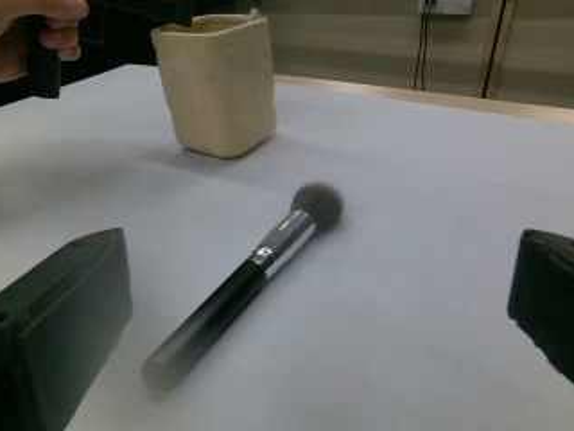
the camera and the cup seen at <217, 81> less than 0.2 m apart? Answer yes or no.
No.
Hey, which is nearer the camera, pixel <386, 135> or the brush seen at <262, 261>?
The brush seen at <262, 261>.
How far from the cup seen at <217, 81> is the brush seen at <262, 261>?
0.165 m.
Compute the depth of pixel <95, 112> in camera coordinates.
0.497 m.
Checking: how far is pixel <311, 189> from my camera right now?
0.260 m.
